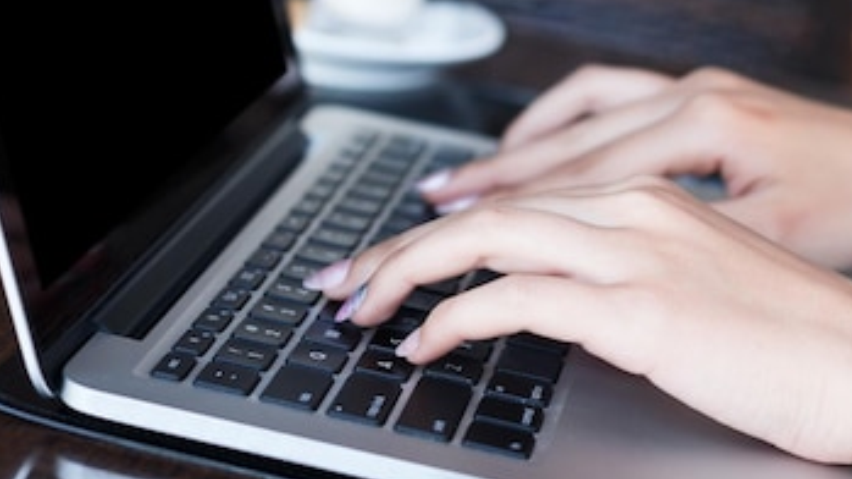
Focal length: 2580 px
(1) Which one is deeper in the image, the laptop keyboard or the white saucer? Return JSON.
Solution: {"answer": "white saucer"}
